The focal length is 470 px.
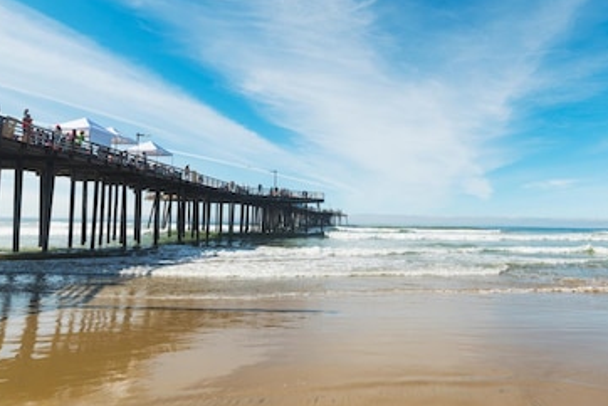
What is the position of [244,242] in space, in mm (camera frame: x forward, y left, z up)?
(40889, 4953, -3362)

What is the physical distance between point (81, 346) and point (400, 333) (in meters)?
4.95

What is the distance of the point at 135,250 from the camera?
94.0 ft

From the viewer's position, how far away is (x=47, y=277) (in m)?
15.7

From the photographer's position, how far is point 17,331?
8.25m

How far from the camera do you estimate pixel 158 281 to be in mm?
15524

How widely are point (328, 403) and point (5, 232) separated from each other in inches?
2752

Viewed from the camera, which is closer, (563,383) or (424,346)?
(563,383)

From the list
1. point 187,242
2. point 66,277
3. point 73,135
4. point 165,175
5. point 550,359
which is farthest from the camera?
point 187,242

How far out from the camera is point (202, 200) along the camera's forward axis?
44174 mm

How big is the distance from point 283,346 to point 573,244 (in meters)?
50.2

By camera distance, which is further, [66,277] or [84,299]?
[66,277]

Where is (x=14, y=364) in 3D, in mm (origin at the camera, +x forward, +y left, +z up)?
(6330, 3636, -2044)

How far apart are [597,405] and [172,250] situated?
88.7 feet

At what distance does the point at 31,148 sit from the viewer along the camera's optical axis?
20.8 m

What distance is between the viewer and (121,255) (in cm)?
2491

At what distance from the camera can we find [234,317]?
9.65m

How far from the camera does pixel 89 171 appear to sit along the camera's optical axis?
1115 inches

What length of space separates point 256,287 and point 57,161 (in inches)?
628

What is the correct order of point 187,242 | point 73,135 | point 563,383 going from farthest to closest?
point 187,242
point 73,135
point 563,383

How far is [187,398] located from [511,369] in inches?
153

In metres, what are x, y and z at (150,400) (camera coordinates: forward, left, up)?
(4.96, 1.53, -1.99)

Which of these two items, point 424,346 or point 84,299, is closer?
point 424,346
